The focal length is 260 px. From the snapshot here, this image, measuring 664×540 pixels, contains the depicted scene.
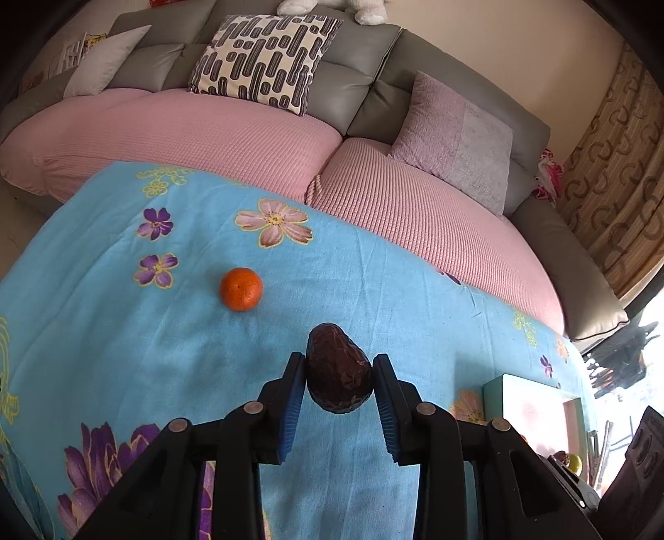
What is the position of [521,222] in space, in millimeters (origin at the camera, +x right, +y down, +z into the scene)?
(697, -265, 751)

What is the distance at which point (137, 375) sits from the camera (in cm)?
13.2

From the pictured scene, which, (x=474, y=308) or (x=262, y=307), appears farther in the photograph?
(x=474, y=308)

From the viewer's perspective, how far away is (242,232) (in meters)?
0.24

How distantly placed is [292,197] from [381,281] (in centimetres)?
20.5

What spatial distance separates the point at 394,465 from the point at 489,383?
0.15 meters

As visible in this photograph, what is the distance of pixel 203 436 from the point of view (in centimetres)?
6.5

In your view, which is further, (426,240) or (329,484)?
(426,240)

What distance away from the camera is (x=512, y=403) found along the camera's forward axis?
9.55 inches

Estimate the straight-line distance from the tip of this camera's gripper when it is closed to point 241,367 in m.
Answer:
0.08

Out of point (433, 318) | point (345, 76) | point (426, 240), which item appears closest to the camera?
point (433, 318)

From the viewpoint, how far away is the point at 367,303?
253mm

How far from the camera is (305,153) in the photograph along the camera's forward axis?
1.502 ft

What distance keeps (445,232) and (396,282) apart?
0.21 m

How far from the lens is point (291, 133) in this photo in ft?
1.56

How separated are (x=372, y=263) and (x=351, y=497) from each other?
0.24 meters

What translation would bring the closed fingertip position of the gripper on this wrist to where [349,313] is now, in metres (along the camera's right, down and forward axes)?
(0.012, -0.016, 0.107)

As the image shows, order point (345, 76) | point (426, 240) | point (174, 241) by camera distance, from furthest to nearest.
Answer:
point (345, 76)
point (426, 240)
point (174, 241)

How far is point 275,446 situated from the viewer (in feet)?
0.21

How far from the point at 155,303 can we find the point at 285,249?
0.14 meters

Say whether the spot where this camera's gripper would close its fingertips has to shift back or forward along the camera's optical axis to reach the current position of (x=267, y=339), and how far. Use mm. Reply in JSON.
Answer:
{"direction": "forward", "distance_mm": 64}

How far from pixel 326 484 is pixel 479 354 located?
0.23m

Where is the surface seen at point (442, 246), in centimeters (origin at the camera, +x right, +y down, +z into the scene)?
(18.1, -7.8, 40.3)

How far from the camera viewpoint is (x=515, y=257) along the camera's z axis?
19.78 inches

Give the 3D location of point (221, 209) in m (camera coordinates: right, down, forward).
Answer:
(-0.127, -0.092, 0.250)

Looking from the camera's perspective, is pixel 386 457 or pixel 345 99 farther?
pixel 345 99

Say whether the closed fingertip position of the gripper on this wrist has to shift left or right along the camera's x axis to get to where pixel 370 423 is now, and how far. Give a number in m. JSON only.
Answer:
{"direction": "right", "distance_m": 0.027}
